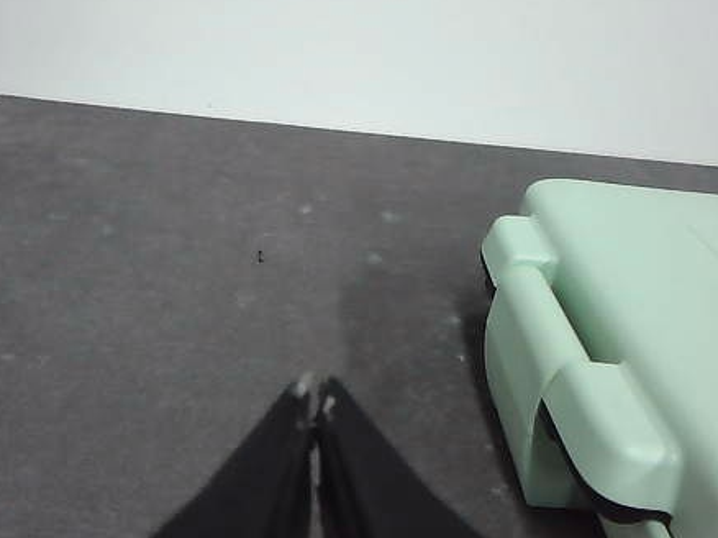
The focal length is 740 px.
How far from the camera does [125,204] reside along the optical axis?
51.6 centimetres

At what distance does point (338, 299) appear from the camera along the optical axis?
441 millimetres

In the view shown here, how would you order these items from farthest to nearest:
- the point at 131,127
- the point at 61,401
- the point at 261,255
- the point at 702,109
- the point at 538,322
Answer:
the point at 702,109, the point at 131,127, the point at 261,255, the point at 61,401, the point at 538,322

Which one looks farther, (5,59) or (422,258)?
(5,59)

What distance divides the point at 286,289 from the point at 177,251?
3.08 inches

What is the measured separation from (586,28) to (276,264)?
0.408m

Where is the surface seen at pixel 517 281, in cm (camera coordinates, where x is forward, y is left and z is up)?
(33.7, -7.0, -0.5)

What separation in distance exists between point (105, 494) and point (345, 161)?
406 millimetres

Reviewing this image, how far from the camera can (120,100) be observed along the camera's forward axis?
0.692 meters

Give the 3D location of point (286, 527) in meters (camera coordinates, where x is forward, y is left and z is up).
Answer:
(0.090, 0.009, -0.030)

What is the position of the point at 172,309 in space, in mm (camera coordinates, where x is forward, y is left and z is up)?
(408, 103, -22)

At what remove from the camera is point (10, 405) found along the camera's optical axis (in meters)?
0.324

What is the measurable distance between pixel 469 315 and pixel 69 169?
32.5 centimetres

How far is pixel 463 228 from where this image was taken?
550 millimetres

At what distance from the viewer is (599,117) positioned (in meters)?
0.734

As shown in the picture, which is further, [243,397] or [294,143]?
[294,143]

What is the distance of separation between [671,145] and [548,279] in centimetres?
48.0

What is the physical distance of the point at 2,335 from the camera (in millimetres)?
365

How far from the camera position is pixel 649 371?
10.37 inches

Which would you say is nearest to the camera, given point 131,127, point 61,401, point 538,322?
point 538,322

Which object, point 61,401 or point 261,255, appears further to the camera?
point 261,255

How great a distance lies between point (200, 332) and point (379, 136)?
37.3 cm

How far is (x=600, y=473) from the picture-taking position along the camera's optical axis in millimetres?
240
